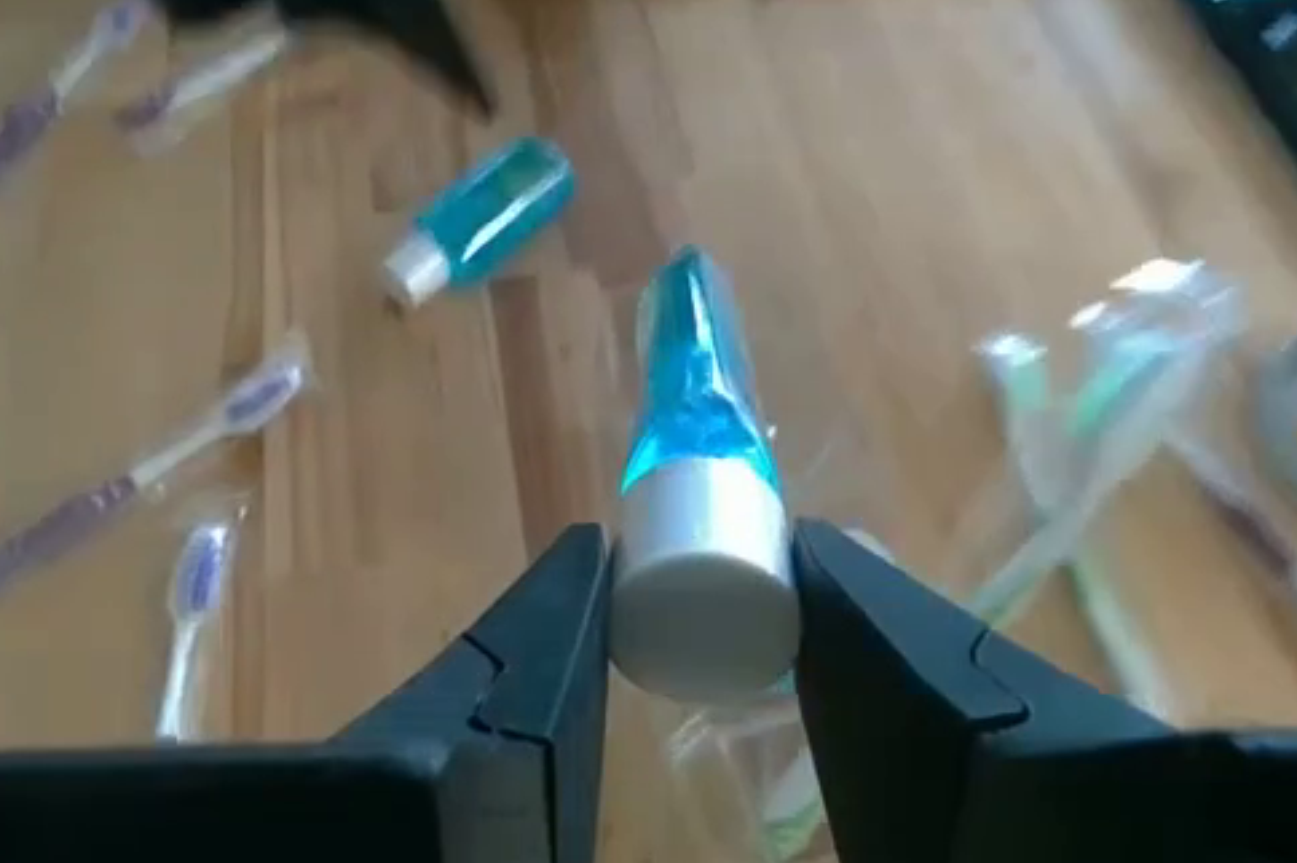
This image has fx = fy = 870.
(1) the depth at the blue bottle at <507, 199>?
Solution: That's 35.2 centimeters.
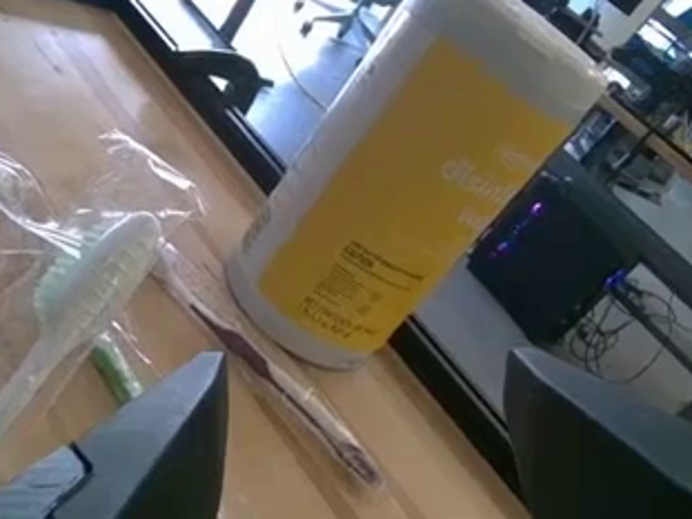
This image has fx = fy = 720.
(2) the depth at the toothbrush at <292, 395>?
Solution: That's 37.2 centimeters.
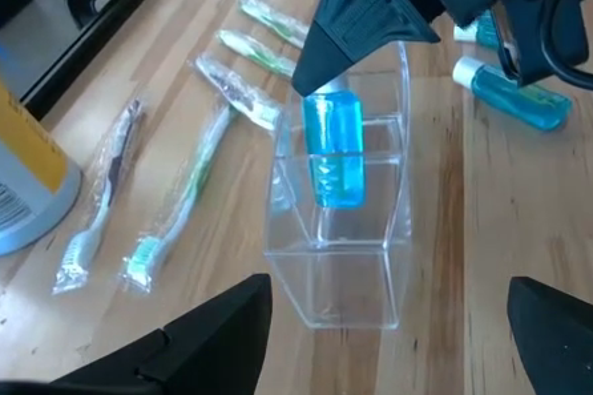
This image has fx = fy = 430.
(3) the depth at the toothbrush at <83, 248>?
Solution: That's 30.5 centimeters.
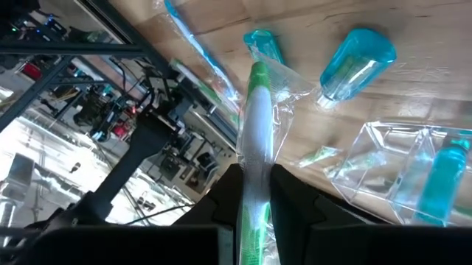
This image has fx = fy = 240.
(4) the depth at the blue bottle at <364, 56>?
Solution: That's 16.3 centimeters.
